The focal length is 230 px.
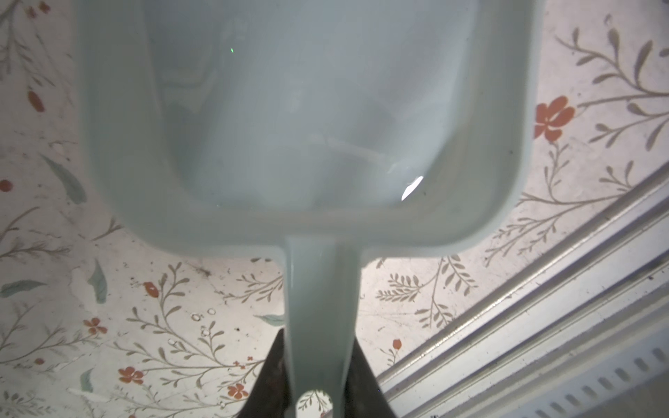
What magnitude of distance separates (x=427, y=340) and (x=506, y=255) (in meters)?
0.068

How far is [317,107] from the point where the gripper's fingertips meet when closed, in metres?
0.092

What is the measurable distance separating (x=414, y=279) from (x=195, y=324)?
0.139m

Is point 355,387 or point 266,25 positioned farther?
point 266,25

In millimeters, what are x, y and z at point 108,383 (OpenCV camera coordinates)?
(-154, 124, 176)

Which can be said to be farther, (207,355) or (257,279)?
(207,355)

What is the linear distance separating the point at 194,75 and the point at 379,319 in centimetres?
15.4

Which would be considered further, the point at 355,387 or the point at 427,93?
the point at 427,93

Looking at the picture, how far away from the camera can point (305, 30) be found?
93 mm

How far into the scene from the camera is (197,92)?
0.320 feet

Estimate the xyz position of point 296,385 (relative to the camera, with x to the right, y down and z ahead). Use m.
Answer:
(-0.006, 0.051, 0.072)

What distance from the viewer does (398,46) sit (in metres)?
0.092

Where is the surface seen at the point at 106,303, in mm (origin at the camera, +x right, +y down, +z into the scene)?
(-130, 56, 147)

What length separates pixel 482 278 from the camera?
133 millimetres

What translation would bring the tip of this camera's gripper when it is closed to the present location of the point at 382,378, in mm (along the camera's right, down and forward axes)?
(49, 63, 72)

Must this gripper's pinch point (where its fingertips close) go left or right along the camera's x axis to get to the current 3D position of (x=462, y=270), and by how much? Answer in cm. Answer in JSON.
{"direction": "right", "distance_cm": 8.4}

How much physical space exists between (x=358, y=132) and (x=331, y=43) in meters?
0.034

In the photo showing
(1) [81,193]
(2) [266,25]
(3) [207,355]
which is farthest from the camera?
(3) [207,355]

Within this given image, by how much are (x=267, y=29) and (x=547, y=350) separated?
23.5cm

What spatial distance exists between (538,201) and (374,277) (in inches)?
3.46

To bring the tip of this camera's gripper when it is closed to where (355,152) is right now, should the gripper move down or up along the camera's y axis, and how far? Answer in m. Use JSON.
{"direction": "up", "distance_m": 0.074}

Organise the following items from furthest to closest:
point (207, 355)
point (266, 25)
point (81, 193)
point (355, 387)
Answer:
point (207, 355)
point (81, 193)
point (266, 25)
point (355, 387)

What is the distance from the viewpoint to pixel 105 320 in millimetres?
152

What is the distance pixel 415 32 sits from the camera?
0.296 ft

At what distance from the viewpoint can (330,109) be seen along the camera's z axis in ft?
0.328

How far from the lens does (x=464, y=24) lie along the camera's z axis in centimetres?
8.8

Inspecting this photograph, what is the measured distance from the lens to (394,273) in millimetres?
132
